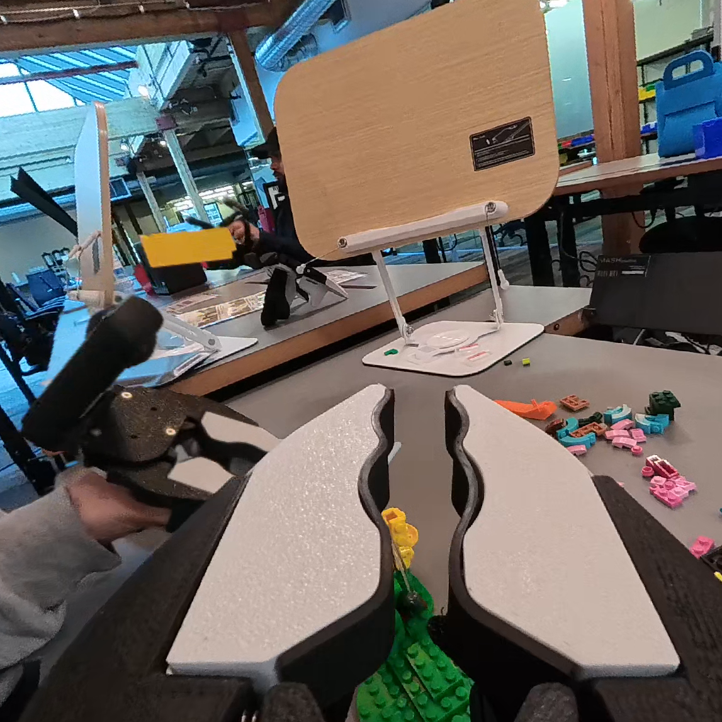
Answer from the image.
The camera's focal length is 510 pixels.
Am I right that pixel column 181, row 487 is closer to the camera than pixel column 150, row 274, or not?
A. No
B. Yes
B. Yes

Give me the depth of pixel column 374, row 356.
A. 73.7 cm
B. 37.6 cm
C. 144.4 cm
A. 73.7 cm

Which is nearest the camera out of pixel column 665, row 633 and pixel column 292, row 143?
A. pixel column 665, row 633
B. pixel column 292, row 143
A. pixel column 665, row 633

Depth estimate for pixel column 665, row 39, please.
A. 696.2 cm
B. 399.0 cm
B. 399.0 cm

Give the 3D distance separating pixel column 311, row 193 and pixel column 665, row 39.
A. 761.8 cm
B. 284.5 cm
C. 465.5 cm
C. 465.5 cm

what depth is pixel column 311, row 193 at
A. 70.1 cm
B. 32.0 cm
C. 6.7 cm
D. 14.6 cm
A. 70.1 cm

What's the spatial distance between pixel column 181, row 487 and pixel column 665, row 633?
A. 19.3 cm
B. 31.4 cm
B. 31.4 cm

